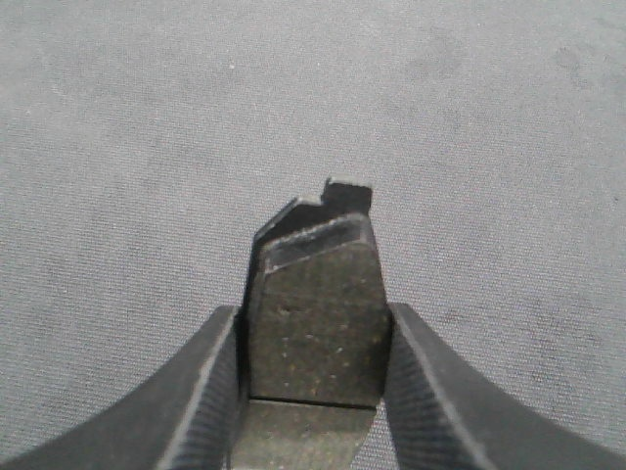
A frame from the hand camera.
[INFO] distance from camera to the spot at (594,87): 44 cm
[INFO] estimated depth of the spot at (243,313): 12 cm
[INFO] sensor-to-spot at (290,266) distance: 11 cm
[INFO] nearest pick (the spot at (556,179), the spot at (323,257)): the spot at (323,257)
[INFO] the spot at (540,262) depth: 33 cm
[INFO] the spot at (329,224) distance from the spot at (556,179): 33 cm
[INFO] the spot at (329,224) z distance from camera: 11 cm
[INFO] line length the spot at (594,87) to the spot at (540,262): 21 cm
